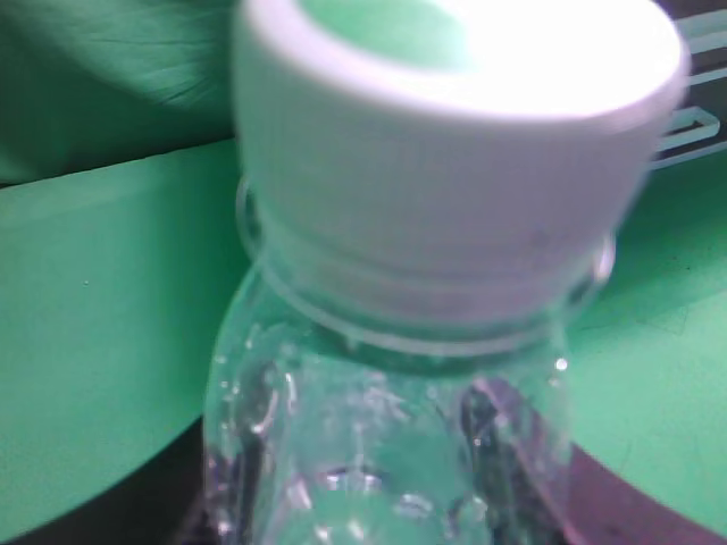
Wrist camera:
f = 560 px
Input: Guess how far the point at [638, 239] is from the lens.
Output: ~49.9 cm.
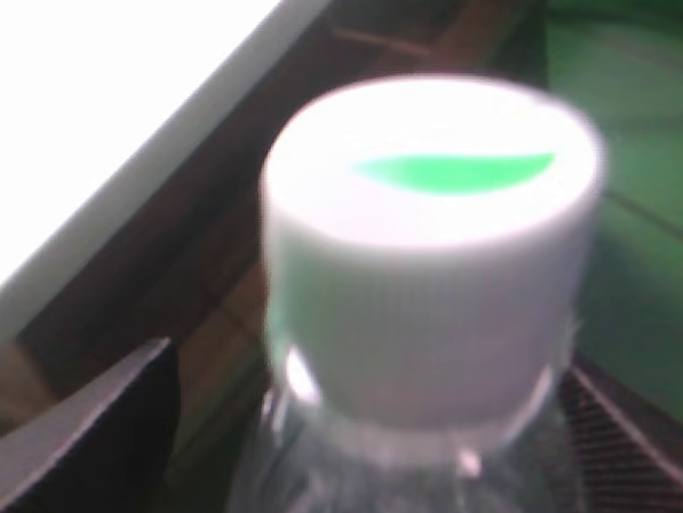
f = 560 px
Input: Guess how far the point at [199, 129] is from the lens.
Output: ~19.1 cm.
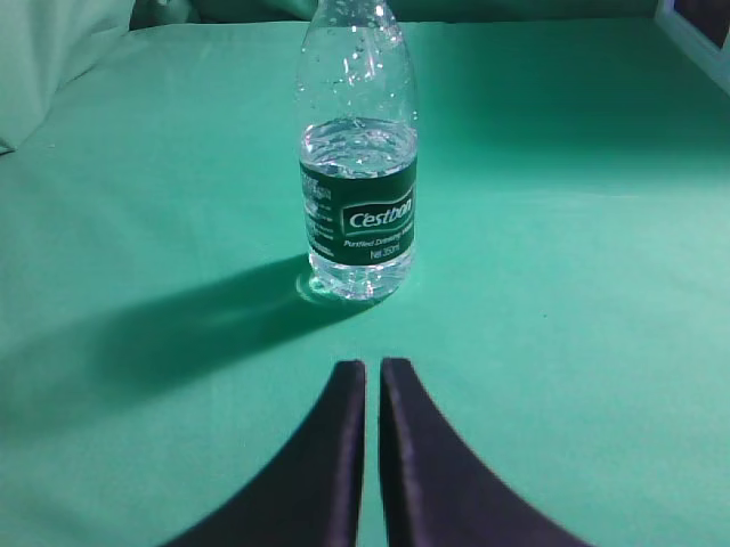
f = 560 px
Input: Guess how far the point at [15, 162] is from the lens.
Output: ~45.3 cm.
